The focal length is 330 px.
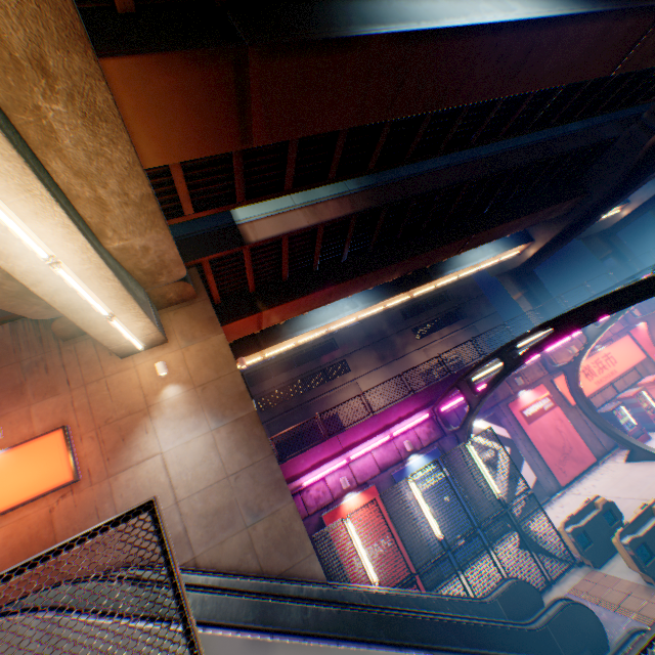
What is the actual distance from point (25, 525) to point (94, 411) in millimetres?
3147

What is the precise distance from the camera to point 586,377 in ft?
59.4

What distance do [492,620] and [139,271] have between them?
1267cm

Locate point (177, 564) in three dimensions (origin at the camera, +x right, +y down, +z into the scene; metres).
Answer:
(-0.96, 1.52, 2.10)

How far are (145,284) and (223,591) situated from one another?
850 centimetres

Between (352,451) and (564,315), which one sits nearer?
(564,315)

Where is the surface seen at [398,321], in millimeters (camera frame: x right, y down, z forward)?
(9102, -720, 41906)

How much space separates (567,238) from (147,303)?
31.9 metres

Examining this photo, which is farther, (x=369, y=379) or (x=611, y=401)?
(x=369, y=379)

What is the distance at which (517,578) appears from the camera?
9.67 m

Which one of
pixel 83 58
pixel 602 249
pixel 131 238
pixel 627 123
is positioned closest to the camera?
pixel 83 58

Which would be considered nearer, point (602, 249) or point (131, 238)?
point (131, 238)

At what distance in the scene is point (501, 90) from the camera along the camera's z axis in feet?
33.4

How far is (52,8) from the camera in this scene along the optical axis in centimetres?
399

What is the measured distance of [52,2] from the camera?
3.95m

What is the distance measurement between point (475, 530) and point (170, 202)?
14472 millimetres

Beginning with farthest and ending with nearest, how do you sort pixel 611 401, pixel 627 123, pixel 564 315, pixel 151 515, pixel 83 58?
pixel 627 123 → pixel 611 401 → pixel 564 315 → pixel 83 58 → pixel 151 515

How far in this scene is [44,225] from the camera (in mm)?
5660

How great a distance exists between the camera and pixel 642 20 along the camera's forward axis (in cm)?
1037

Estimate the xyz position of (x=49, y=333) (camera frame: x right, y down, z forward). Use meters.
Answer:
(-9.19, 0.19, 10.83)

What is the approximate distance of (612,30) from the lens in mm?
10109

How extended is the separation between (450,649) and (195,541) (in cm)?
680

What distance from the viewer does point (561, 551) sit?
426 inches
